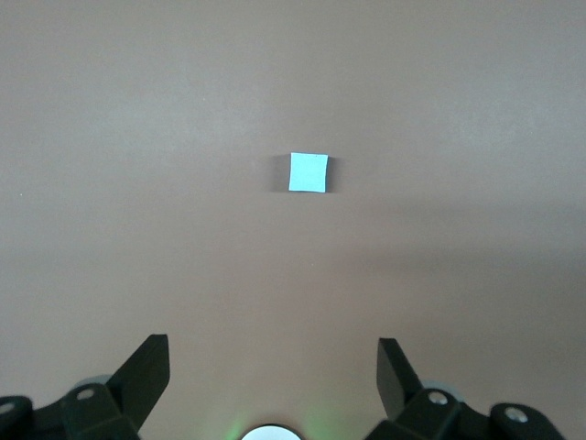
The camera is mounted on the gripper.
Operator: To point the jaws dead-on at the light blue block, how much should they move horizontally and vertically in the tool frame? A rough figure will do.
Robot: 1 inch to the right, 5 inches up
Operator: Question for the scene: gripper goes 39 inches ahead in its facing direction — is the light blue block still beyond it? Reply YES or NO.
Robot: NO
